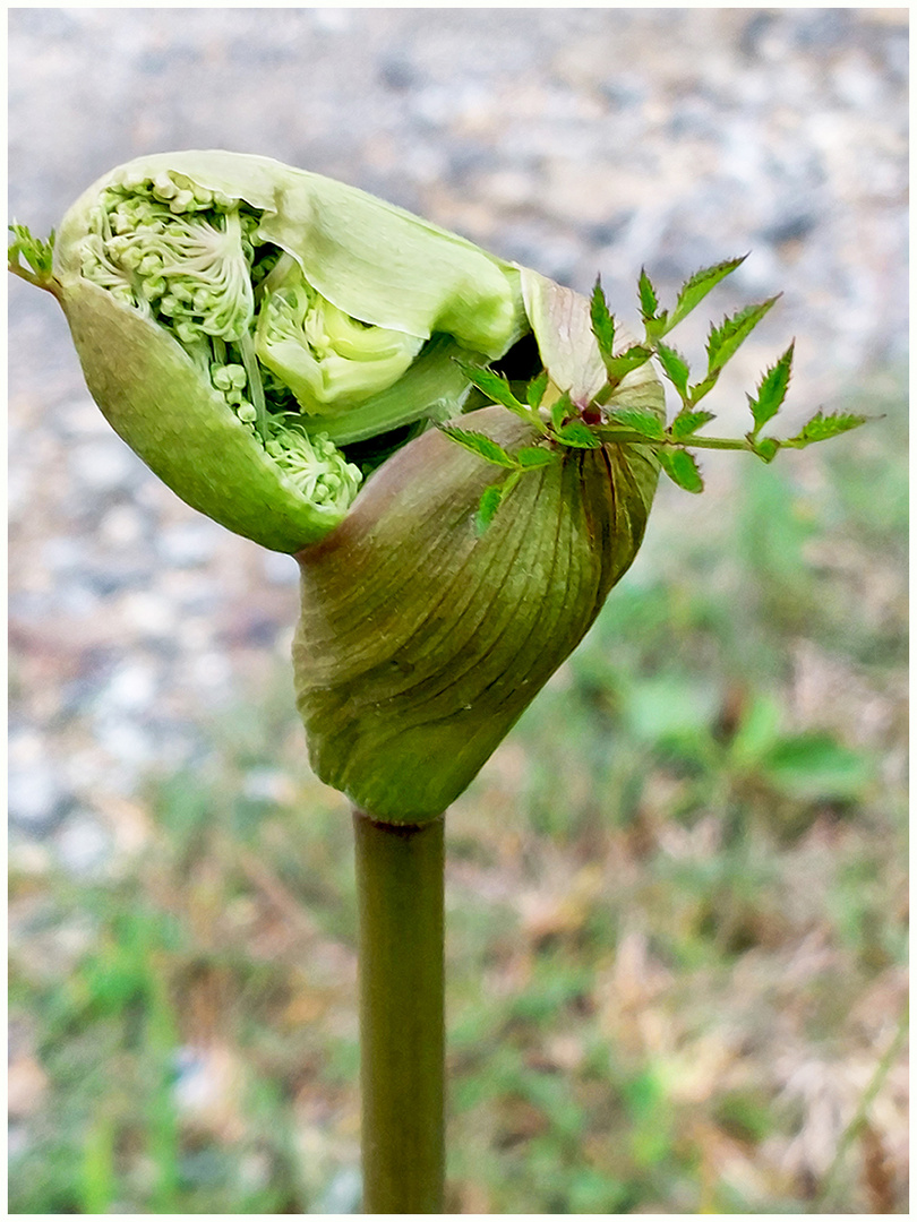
From the look of it, the pale green florets seen at 217,310 are 21.7 centimeters from the camera.
The camera depth at the bud sheath seen at 455,608 is 22.2 centimeters.
The camera depth at pixel 417,458 is 22.1 centimeters.
Measured point to point, the bud sheath seen at 455,608 and pixel 433,394 are 2.9 centimeters apart.
